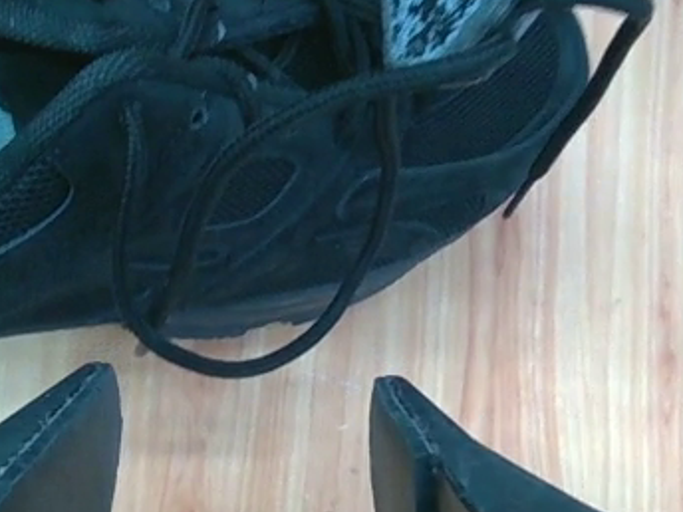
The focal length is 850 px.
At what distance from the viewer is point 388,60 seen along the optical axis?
0.144 m

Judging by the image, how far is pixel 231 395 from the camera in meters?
0.262

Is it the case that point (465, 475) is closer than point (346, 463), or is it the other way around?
point (465, 475)

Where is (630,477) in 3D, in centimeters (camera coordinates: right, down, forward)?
(10.6, 8.2, 31.9)

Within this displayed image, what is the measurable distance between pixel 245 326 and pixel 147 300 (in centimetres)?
5.1

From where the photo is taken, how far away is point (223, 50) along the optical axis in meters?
0.180

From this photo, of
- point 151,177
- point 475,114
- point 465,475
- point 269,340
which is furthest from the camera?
point 269,340

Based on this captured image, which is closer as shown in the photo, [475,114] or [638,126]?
[475,114]

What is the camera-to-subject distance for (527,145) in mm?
248

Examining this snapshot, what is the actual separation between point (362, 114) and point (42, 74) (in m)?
0.075

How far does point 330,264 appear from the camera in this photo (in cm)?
23.1

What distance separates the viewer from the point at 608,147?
33.4 cm

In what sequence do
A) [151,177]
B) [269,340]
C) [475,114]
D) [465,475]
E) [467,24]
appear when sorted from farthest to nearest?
1. [269,340]
2. [475,114]
3. [151,177]
4. [467,24]
5. [465,475]

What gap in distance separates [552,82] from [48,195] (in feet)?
0.505

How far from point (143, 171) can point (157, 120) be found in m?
0.010

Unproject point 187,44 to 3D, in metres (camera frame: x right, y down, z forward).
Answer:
(-0.030, -0.040, 0.163)

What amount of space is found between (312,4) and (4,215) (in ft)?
0.291

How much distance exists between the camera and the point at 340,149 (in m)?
0.204

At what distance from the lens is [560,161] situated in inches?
12.74

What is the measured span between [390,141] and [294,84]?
0.099ft

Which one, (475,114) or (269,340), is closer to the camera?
(475,114)

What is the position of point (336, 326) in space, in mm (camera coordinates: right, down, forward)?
(-2, 23, 279)

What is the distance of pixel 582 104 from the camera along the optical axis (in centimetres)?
26.4
